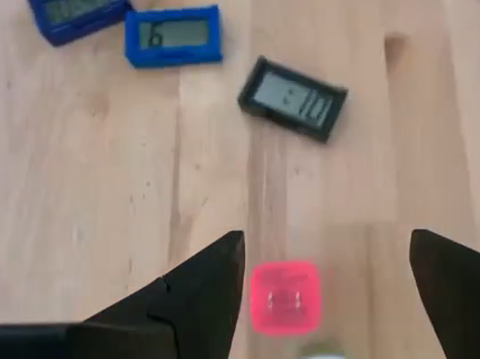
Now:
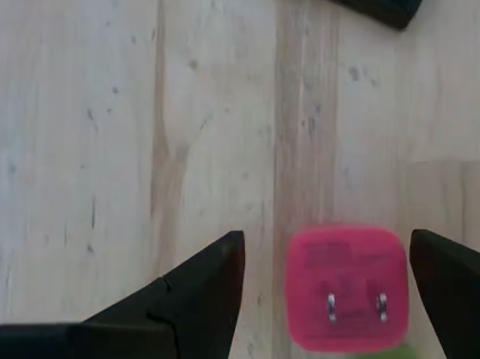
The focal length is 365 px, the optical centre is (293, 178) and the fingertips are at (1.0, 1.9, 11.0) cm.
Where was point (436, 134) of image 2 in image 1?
[348, 206]
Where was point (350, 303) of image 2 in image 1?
[288, 305]
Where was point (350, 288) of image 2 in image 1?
[289, 297]
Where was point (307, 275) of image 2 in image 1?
[264, 288]
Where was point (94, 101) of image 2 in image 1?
[135, 191]
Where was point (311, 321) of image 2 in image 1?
[266, 316]
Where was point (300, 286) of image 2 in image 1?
[260, 295]
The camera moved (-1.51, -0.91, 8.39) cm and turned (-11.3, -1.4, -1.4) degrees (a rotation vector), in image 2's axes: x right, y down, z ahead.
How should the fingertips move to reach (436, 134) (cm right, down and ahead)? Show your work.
Same point in image 1: (348, 206)
Lens distortion: small
Without the rotation = (348, 206) rotated by (11.3, 1.4, 1.4) degrees = (358, 135)
Parallax in x = 358 − 436 = -78 px
Pixels from centre = 358 − 293 = 65 px
Depth = (focal length × move right − pixels from centre × move ahead) ÷ parallax = (365 × (-1.51) − 65 × 8.39) ÷ (-78) = (-551.15 − 545.35) ÷ (-78) = -1096.5 ÷ (-78) = 14.1 cm
Right of the camera = (x − centre x) × depth ÷ focal length = (436 − 293) × 14.1 ÷ 365 = 5.5 cm
Down from the camera = (y − centre y) × depth ÷ focal length = (134 − 178) × 14.1 ÷ 365 = -1.7 cm
Offset = (right, down, depth) − fingertips = (5.5, -1.7, 14.1) − (1.0, 1.9, 11.0) = (4.5, -3.6, 3.1) cm
Between the fingers? no
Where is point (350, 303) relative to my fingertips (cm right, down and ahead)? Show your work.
Same point in image 1: (288, 305)
Lens distortion: small
Without the rotation = (288, 305) rotated by (11.3, 1.4, 1.4) degrees = (295, 229)
Parallax in y = 229 − 303 = -74 px
Pixels from centre = 229 − 178 = 51 px
Depth = (focal length × move down − pixels from centre × move ahead) ÷ parallax = (365 × (-0.91) − 51 × 8.39) ÷ (-74) = (-332.15 − 427.89) ÷ (-74) = -760.04 ÷ (-74) = 10.3 cm
Right of the camera = (x − centre x) × depth ÷ focal length = (350 − 293) × 10.3 ÷ 365 = 1.6 cm
Down from the camera = (y − centre y) × depth ÷ focal length = (303 − 178) × 10.3 ÷ 365 = 3.5 cm
Offset = (right, down, depth) − fingertips = (1.6, 3.5, 10.3) − (1.0, 1.9, 11.0) = (0.6, 1.6, -0.7) cm
Between the fingers? maybe
